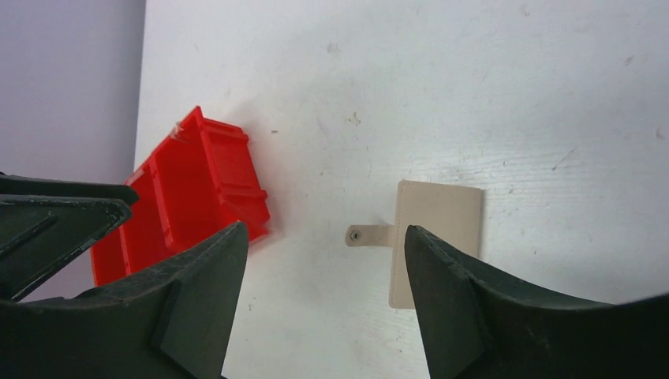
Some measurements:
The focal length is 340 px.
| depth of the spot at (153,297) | 7.1 cm |
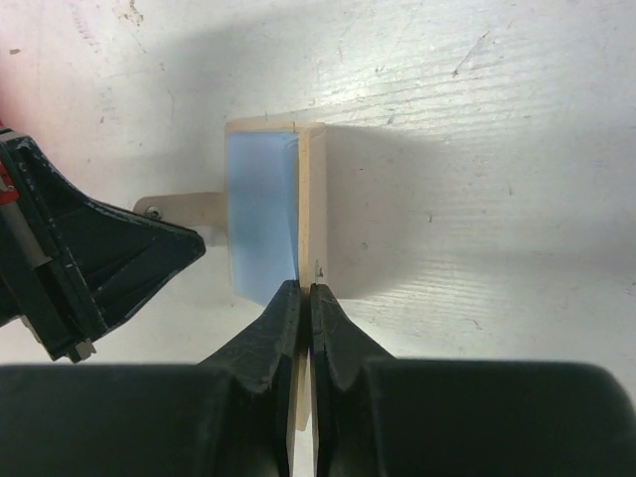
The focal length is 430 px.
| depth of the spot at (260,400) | 4.2 cm |
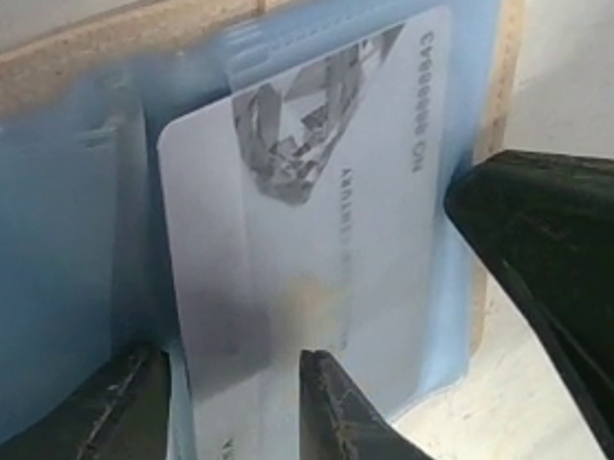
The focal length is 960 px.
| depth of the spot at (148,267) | 14.1 cm |
